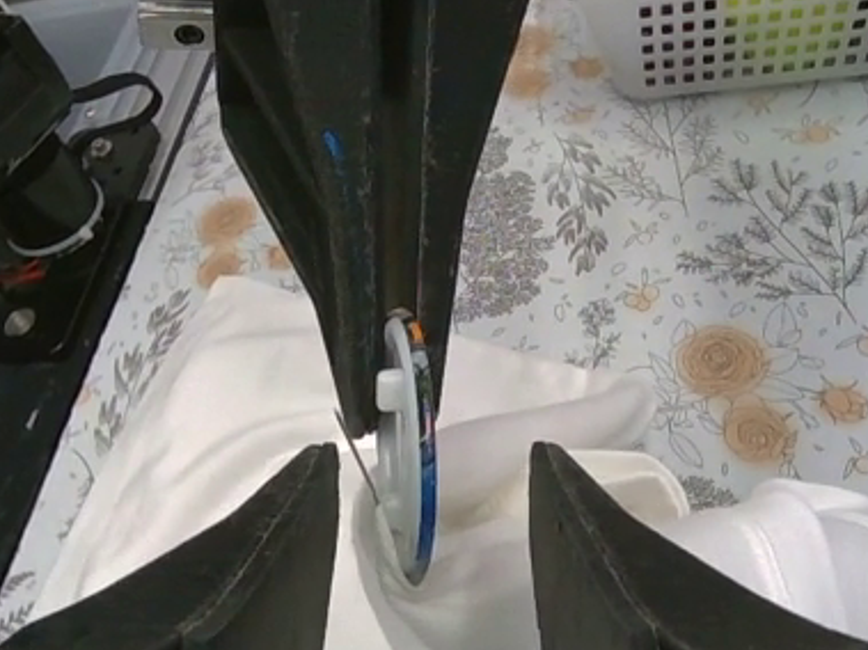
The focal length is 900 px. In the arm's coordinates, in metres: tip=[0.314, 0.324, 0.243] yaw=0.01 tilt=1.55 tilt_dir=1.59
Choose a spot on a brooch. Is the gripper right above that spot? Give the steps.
Brooch: pixel (415, 454)
Going straight down, the gripper lands at: (432, 464)
Gap right in the picture ~ 0.002 m
Gap up in the picture ~ -0.009 m
Picture right, in the arm's axes = (cos(yaw), sin(yaw)) = (cos(0.01), sin(0.01)) = (1.000, 0.010)
Picture up, in the arm's axes = (-sin(yaw), cos(yaw)) = (-0.010, 1.000)
Move = gap right * picture right + gap up * picture up = 0.002 * (1.000, 0.010) + (-0.009) * (-0.010, 1.000) = (0.002, -0.009) m
New position = tip + move = (0.314, 0.324) + (0.002, -0.009) = (0.316, 0.315) m
Length of the move = sqrt(0.002**2 + (-0.009)**2) = 0.009 m
Lined up (within 0.02 m)? 0.009 < 0.02, so yes
